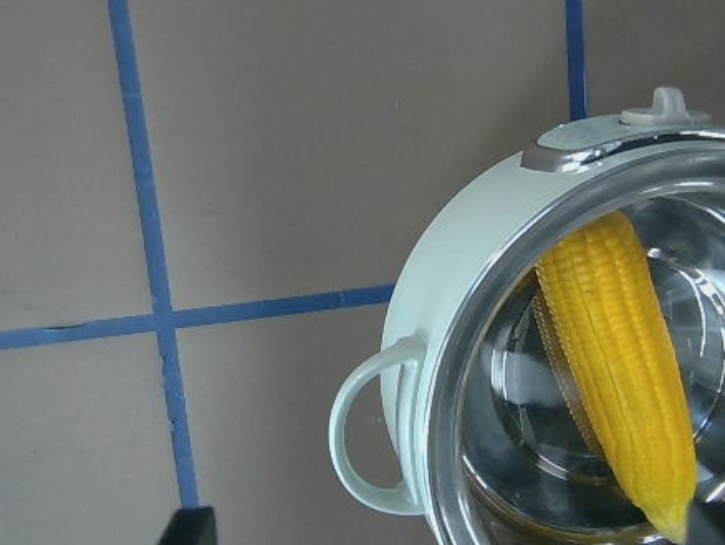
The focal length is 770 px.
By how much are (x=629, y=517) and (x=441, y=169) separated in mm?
214

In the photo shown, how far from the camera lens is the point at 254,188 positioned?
1.363ft

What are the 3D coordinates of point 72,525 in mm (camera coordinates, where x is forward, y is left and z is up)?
(443, 164, -143)

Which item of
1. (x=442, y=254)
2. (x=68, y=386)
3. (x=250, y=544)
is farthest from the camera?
(x=250, y=544)

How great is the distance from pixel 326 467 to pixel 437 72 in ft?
0.768

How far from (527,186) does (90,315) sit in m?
0.245

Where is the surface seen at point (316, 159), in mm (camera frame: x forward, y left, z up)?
(416, 25, 61)

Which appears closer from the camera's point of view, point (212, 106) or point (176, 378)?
point (212, 106)

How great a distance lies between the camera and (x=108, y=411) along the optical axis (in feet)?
1.419

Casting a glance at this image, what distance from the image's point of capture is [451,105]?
41.6 cm

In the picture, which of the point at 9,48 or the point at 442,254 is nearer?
the point at 442,254

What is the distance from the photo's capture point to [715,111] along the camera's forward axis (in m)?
0.430

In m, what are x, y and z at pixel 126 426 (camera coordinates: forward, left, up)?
(0.435, 0.131, -0.086)

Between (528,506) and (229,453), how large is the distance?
16.9cm

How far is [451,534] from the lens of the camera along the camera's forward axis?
31.6 centimetres

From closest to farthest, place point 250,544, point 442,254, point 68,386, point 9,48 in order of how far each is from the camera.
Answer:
point 442,254, point 9,48, point 68,386, point 250,544

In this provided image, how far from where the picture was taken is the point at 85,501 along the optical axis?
1.448 feet

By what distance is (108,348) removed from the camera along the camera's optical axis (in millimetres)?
426

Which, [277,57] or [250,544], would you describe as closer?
[277,57]

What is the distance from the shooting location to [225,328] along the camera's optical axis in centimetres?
42.9

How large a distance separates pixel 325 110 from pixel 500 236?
14.8 centimetres

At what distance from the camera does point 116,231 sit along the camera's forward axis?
41.4 cm

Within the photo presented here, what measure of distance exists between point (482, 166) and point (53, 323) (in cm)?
24.9
